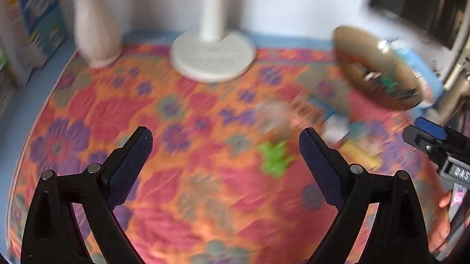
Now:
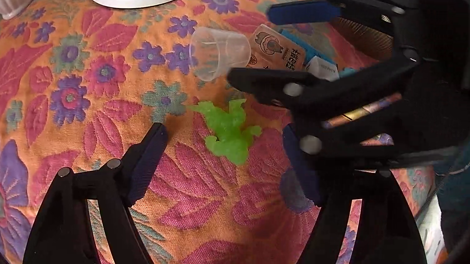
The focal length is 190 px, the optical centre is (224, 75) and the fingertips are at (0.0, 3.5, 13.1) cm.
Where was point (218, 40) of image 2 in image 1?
[272, 109]
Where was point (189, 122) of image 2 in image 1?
[253, 155]
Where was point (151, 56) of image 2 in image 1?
[229, 116]
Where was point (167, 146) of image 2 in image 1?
[239, 167]
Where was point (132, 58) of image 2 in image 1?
[217, 116]
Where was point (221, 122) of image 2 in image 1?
[270, 155]
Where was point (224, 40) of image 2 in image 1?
[275, 108]
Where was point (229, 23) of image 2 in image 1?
[277, 93]
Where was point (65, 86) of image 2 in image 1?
[172, 130]
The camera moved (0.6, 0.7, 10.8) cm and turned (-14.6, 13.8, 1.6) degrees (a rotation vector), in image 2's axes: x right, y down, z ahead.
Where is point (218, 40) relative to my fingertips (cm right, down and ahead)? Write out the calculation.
Match in image 1: (272, 109)
Lens distortion: too large to triangulate
Depth by eye ≈ 13.7 cm
Right of the camera = (x − centre x) × depth ÷ focal length = (218 − 224) × 13.7 ÷ 190 = -0.4 cm
Down from the camera = (y − centre y) × depth ÷ focal length = (40 − 75) × 13.7 ÷ 190 = -2.5 cm
Offset = (right, down, depth) − fingertips = (-0.4, -2.5, 13.7) − (0.0, 3.5, 13.1) = (-0.4, -6.0, 0.6) cm
Between the fingers? no
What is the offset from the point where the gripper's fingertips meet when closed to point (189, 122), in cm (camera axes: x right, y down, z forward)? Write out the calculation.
Match in image 1: (253, 155)
Lens distortion: too large to triangulate
Depth by eye ≈ 12.7 cm
Right of the camera = (x − centre x) × depth ÷ focal length = (189 − 224) × 12.7 ÷ 190 = -2.3 cm
Down from the camera = (y − centre y) × depth ÷ focal length = (122 − 75) × 12.7 ÷ 190 = 3.1 cm
Offset = (right, down, depth) − fingertips = (-2.3, 3.1, 12.7) − (0.0, 3.5, 13.1) = (-2.3, -0.4, -0.4) cm
Between the fingers? maybe
